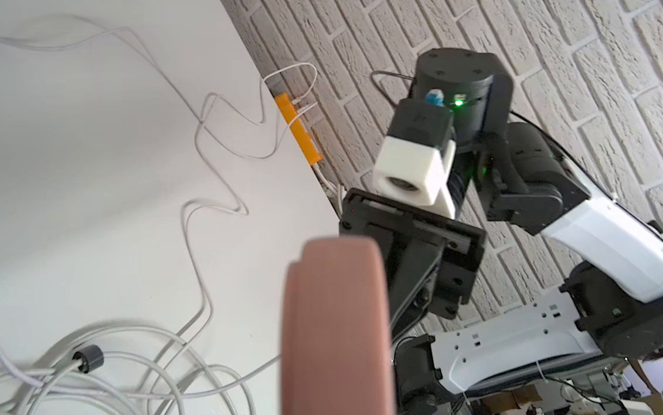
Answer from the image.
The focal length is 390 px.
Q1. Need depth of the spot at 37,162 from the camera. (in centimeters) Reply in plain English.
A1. Roughly 36.8 cm from the viewpoint.

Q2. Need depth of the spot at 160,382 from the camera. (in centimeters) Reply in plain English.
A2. Roughly 39.1 cm from the viewpoint.

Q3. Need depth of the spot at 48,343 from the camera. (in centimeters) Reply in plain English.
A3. Roughly 32.8 cm from the viewpoint.

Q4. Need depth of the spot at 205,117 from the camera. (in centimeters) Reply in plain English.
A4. Roughly 58.5 cm from the viewpoint.

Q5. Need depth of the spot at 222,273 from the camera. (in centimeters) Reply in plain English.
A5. Roughly 50.1 cm from the viewpoint.

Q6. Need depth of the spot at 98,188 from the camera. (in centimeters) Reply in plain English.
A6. Roughly 40.7 cm from the viewpoint.

